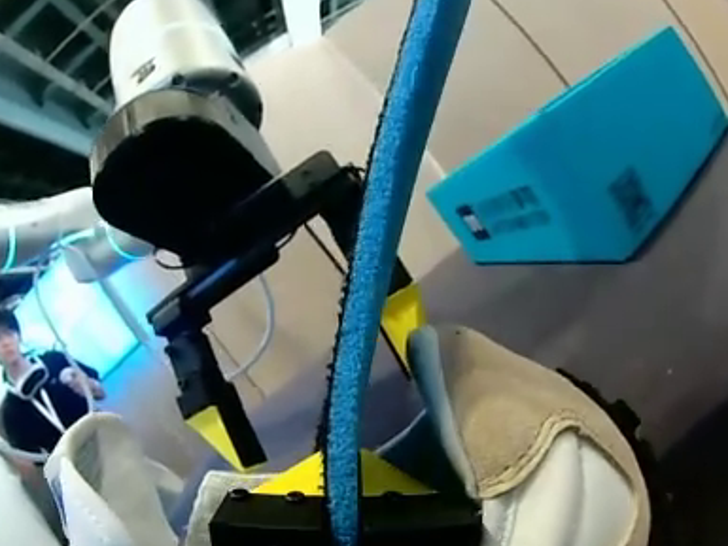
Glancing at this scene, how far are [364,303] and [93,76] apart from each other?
18.756 ft

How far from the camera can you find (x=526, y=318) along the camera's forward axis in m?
0.340

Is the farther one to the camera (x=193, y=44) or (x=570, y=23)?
(x=570, y=23)

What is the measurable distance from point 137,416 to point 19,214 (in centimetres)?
158.2

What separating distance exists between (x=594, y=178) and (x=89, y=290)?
6.688 feet

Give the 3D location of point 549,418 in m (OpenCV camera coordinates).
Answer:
(0.041, 0.031, 0.077)

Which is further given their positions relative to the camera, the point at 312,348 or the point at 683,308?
the point at 312,348

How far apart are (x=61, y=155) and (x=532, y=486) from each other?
6247 millimetres

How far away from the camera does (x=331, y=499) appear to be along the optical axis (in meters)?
0.074

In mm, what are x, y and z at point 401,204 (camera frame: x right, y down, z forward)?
(7, -12, 70)

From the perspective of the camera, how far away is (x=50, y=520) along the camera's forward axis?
1714 millimetres

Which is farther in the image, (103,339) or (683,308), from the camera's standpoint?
(103,339)

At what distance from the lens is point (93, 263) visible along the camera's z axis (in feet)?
1.819

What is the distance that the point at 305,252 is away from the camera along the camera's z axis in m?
1.577

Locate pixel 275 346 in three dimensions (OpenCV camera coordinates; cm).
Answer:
(-40.2, 33.2, 175.1)

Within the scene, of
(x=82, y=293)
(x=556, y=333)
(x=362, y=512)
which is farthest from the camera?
(x=82, y=293)

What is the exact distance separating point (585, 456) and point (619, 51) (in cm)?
208.5

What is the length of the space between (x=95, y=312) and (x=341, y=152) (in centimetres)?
140.4

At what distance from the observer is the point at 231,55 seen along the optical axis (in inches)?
8.94

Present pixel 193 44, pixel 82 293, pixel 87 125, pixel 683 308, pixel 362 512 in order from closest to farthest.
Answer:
pixel 362 512 → pixel 683 308 → pixel 193 44 → pixel 82 293 → pixel 87 125

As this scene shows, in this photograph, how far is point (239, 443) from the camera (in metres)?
0.165

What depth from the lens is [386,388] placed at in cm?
42.9

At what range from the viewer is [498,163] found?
1.230 ft
